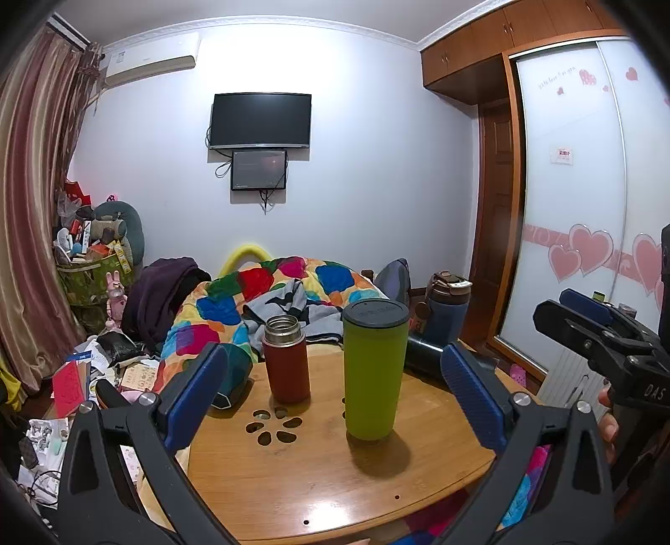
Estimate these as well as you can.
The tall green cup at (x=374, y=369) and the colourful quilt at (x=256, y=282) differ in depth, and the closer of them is the tall green cup.
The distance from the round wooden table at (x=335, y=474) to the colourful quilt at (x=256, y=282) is 80.3 centimeters.
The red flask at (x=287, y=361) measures 5.8 centimeters across.
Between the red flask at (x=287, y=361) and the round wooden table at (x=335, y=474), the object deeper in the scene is the red flask.
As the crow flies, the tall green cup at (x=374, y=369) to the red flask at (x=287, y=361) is 13.8 centimeters.
